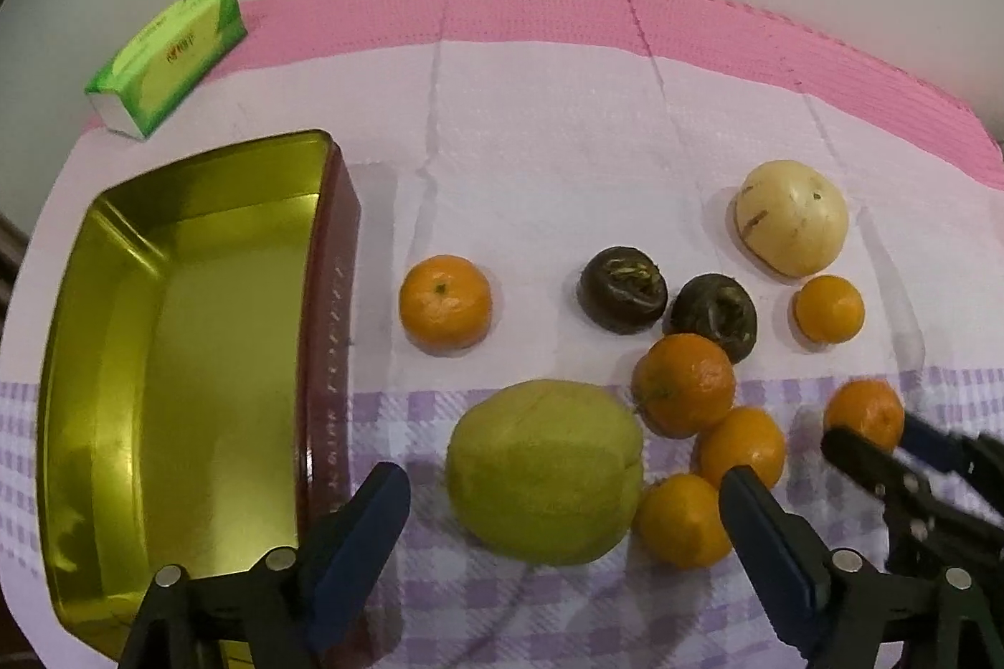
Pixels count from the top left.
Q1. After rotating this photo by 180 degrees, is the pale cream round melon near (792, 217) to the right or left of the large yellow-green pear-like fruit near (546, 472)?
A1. left

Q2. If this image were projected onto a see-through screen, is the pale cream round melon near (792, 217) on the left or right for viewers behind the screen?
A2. left

